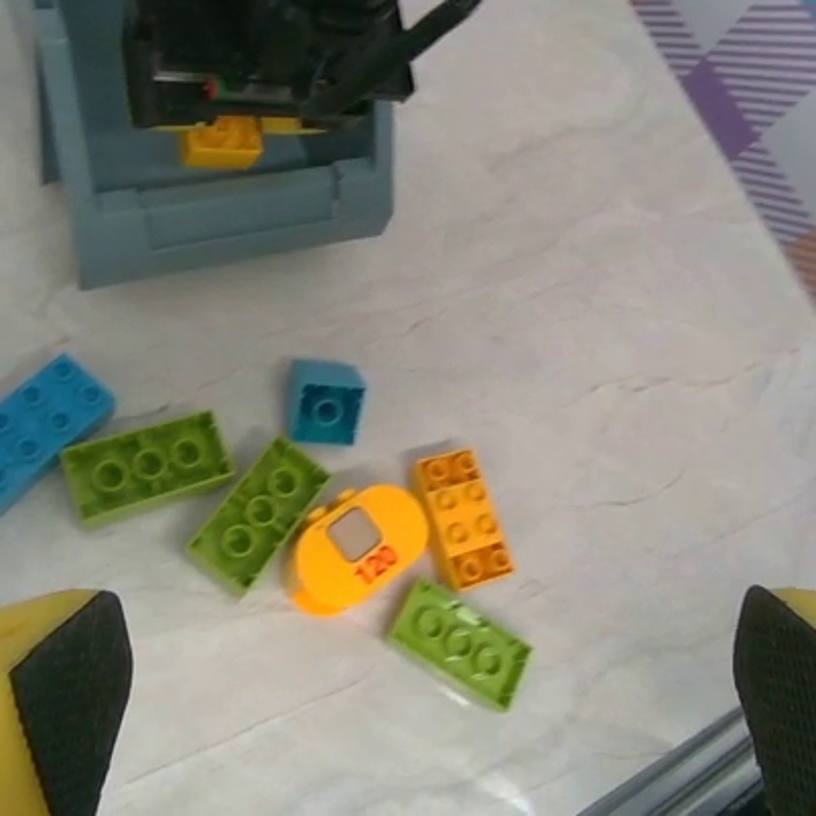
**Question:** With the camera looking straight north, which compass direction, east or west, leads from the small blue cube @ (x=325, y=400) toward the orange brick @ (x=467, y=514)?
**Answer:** East

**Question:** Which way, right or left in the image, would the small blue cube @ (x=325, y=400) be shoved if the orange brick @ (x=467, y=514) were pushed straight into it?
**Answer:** Left

